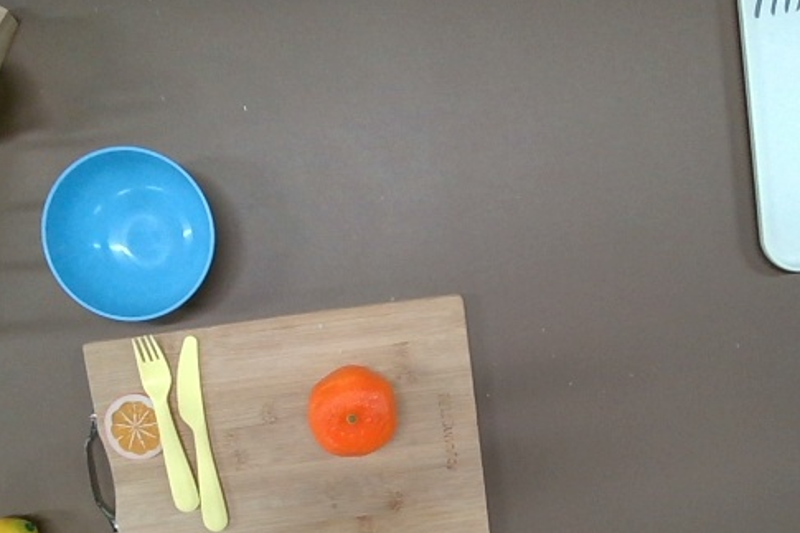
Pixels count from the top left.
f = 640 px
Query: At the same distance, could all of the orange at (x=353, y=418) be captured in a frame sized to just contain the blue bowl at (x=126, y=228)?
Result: Yes
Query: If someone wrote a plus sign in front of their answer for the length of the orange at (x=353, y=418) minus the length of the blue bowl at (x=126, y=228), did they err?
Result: Yes
